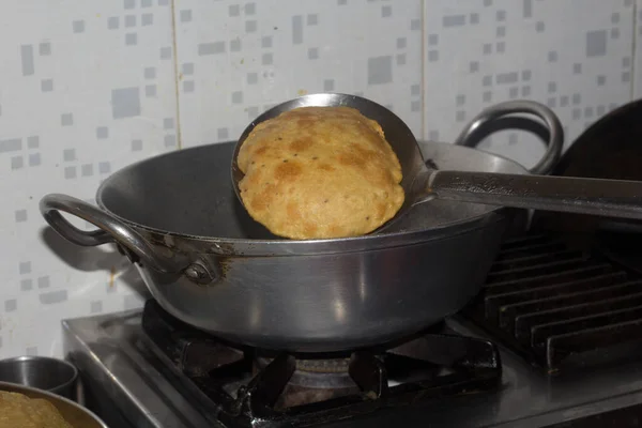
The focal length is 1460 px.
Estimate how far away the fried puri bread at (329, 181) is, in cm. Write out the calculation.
Edges: (236, 175), (402, 175)
Physical size ≈ 10.2 cm
Size in the image = 402 − 236 = 166 px
Distance from the camera = focal length × physical size ÷ size in the image = 1460 × 10.2 ÷ 166 = 89.7 cm
